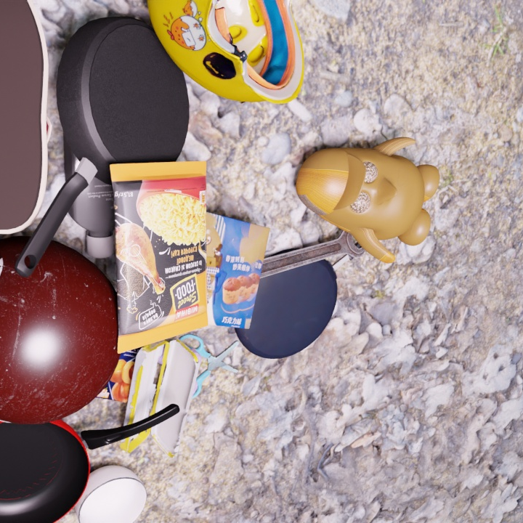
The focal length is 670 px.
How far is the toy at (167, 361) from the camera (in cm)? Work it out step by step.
Opposite edges: (168, 344), (200, 388)
Real size ≈ 8.6 cm
Size in pixels = √((200 - 168)² + (388 - 344)²) = 54 px
Depth = focal length × real size / size in pixels = 670 × 8.6 / 54 = 106.7 cm
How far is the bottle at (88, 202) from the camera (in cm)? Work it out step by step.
Opposite edges: (65, 138), (111, 257)
Real size ≈ 16.8 cm
Size in pixels = √((111 - 65)² + (257 - 138)²) = 128 px
Depth = focal length × real size / size in pixels = 670 × 16.8 / 128 = 87.9 cm
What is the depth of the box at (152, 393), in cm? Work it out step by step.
Opposite edges: (184, 344), (163, 452)
Real size ≈ 16.5 cm
Size in pixels = √((184 - 163)² + (452 - 344)²) = 110 px
Depth = focal length × real size / size in pixels = 670 × 16.5 / 110 = 100.5 cm
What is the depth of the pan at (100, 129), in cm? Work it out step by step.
Opposite edges: (141, 21), (90, 257)
Real size ≈ 28.3 cm
Size in pixels = √((141 - 90)² + (257 - 21)²) = 241 px
Depth = focal length × real size / size in pixels = 670 × 28.3 / 241 = 78.7 cm
